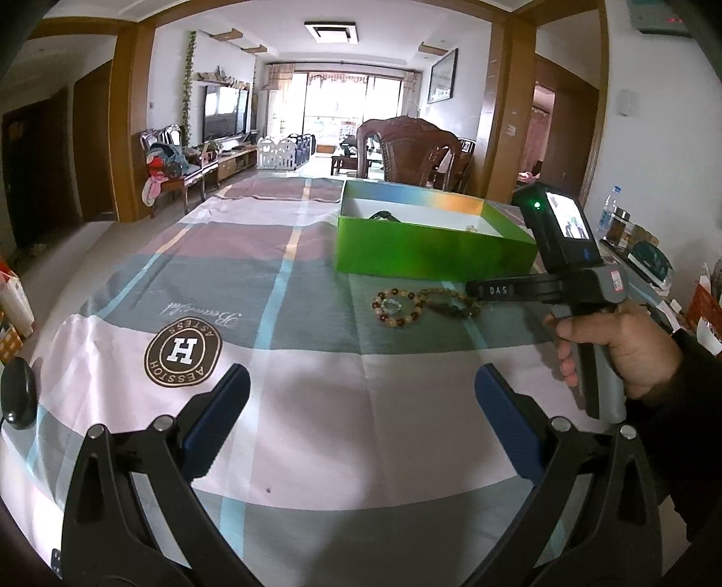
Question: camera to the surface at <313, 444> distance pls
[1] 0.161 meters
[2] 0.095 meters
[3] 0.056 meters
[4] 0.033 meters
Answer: 1

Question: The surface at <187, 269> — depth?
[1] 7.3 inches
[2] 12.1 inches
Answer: 2

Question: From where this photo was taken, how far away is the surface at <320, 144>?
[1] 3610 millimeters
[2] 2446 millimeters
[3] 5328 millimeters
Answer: 3

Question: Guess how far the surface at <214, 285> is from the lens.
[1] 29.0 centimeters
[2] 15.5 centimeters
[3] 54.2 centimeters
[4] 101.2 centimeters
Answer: 1

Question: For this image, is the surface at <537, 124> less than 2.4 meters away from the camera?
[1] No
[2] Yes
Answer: 1

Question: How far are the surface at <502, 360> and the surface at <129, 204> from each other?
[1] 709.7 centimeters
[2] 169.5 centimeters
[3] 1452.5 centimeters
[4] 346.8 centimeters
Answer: 4

